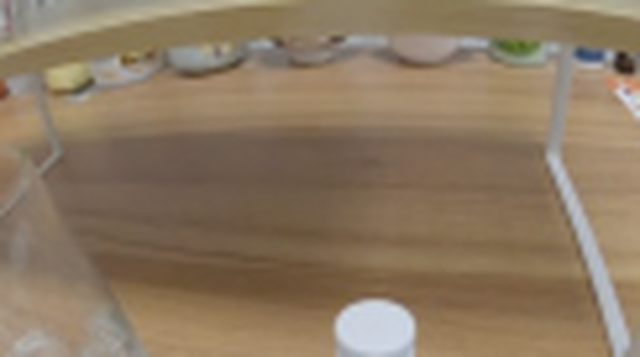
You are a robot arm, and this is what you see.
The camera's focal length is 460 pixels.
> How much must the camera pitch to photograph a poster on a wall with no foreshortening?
approximately 32 deg
